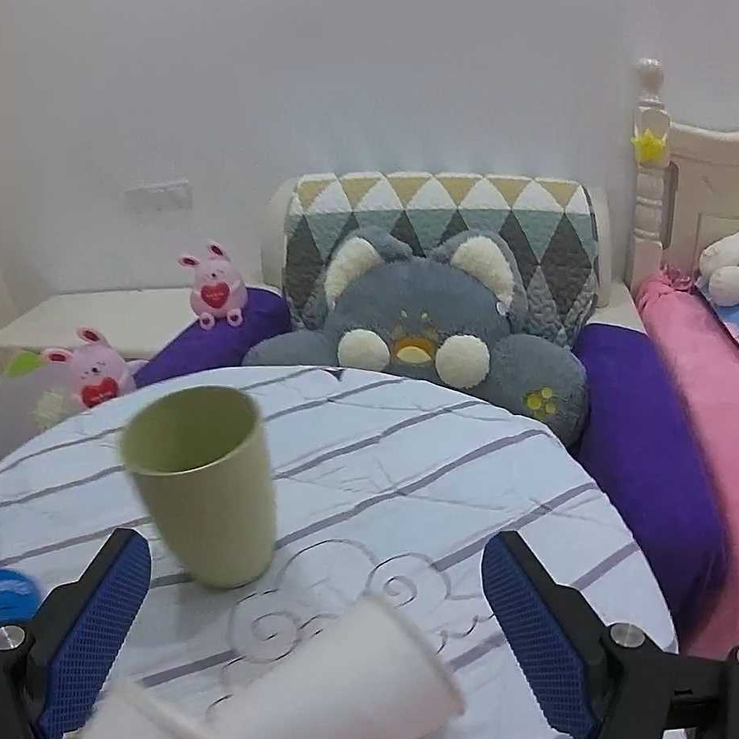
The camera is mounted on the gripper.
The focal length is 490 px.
### Always grabbing the rightmost remaining item in view, which of the pale green cup at column 191, row 474 or the white paper cup at column 369, row 687 gets picked second?
The pale green cup

### Looking at a transparency of this image from its reverse side, is the pale green cup at column 191, row 474 to the left or right?
Right

